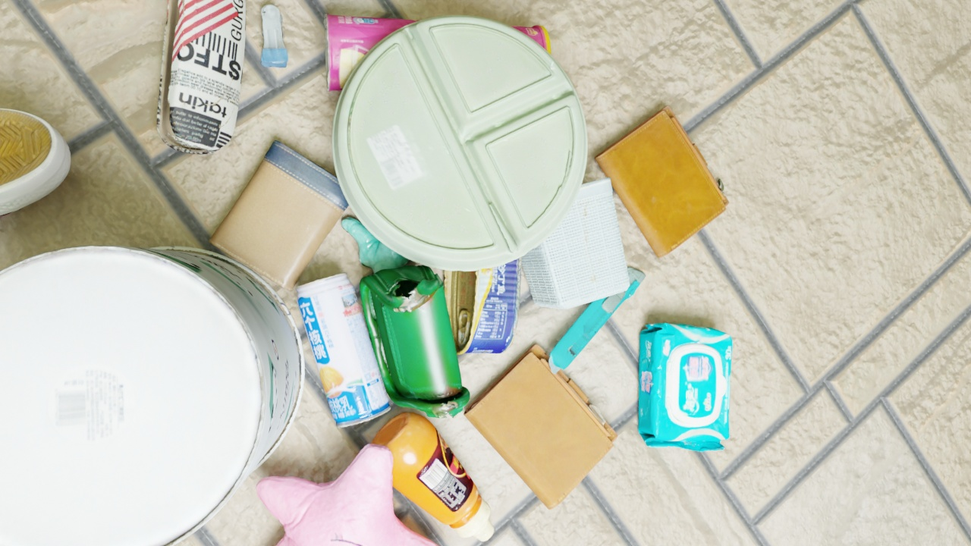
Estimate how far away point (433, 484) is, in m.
0.626
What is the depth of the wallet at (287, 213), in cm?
64.6
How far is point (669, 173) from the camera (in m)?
0.731
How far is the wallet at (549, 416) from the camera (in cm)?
70.0
